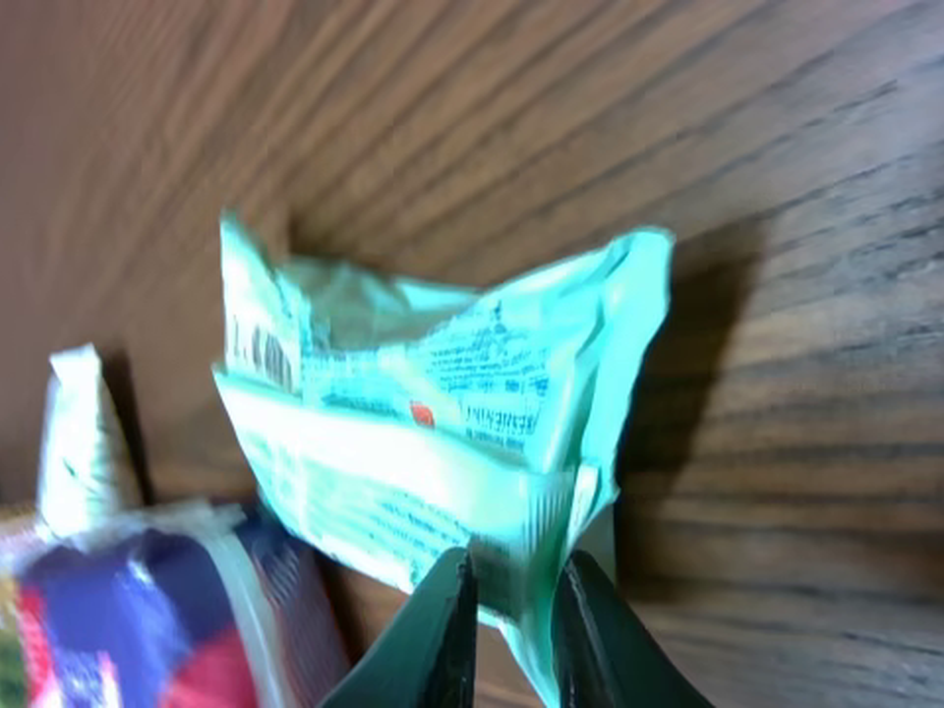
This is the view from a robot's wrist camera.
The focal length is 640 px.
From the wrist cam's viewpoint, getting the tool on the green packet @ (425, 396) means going up.
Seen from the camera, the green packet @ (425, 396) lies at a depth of 11 cm.
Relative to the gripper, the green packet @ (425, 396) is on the left.
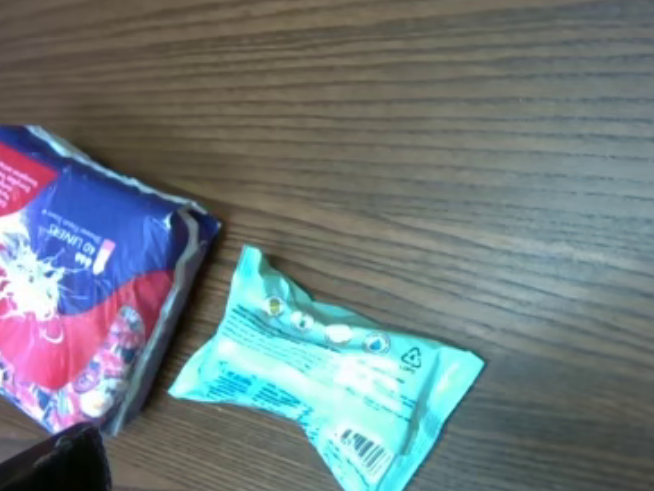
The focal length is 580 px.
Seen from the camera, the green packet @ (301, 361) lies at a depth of 26 cm.
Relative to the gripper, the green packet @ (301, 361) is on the left.
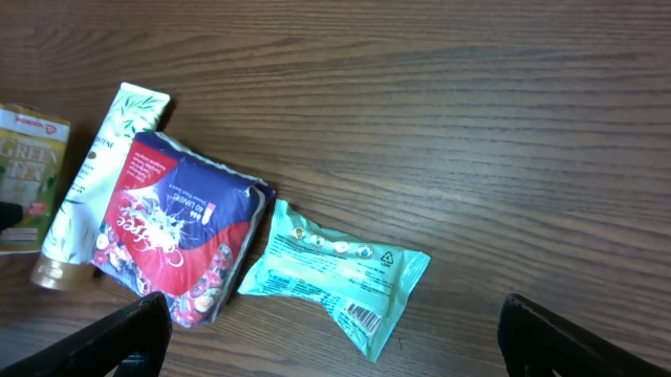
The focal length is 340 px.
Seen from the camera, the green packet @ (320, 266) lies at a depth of 26 cm.
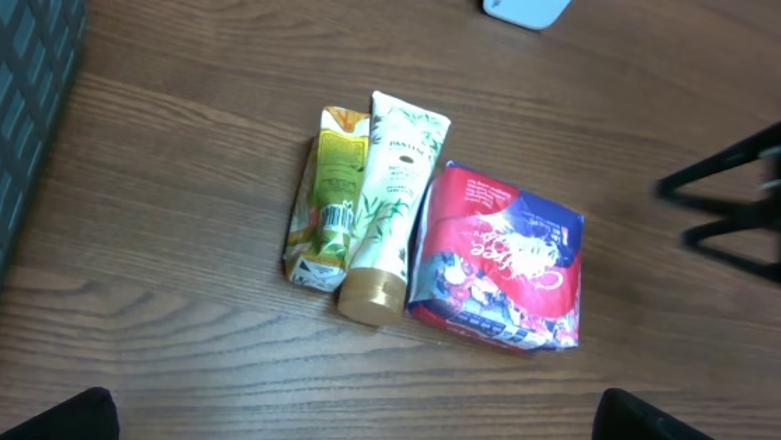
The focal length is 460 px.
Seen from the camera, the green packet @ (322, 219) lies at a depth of 31 cm.
